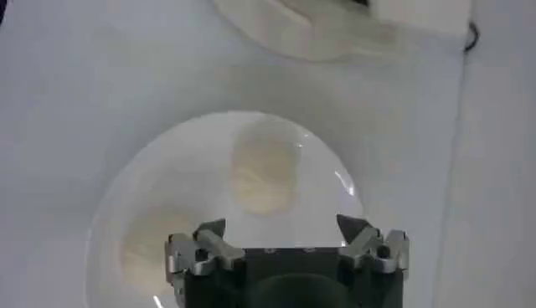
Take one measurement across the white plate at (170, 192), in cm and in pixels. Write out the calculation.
Actual size ≈ 27.8 cm
Edges: (87, 248), (335, 156)
Apparent size = √((335 - 87)² + (248 - 156)²) = 265 px
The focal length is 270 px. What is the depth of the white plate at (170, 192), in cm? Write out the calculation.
Distance = focal length × actual size / apparent size = 270 × 27.8 / 265 = 28.3 cm
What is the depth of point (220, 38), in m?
0.318
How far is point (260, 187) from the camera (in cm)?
32.5
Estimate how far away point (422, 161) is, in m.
0.413
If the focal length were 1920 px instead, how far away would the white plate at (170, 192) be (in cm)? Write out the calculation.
Distance = focal length × actual size / apparent size = 1920 × 27.8 / 265 = 201.4 cm
